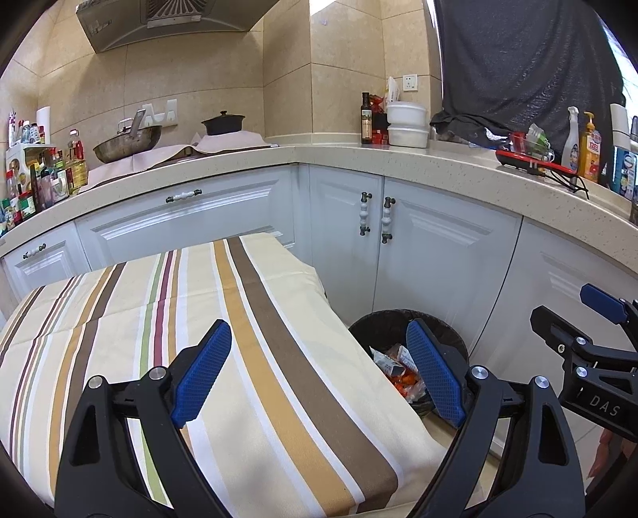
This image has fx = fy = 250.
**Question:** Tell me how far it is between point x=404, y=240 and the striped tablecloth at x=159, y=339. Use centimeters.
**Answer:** Roughly 53 centimeters.

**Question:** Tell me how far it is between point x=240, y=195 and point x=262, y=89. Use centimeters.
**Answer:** Roughly 81 centimeters.

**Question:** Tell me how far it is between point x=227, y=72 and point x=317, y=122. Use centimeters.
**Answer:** Roughly 65 centimeters.

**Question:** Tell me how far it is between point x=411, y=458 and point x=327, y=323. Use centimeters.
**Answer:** Roughly 18 centimeters.

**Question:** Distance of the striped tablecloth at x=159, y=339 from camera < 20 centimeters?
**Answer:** No.

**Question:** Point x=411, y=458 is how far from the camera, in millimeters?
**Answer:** Roughly 134 millimeters.

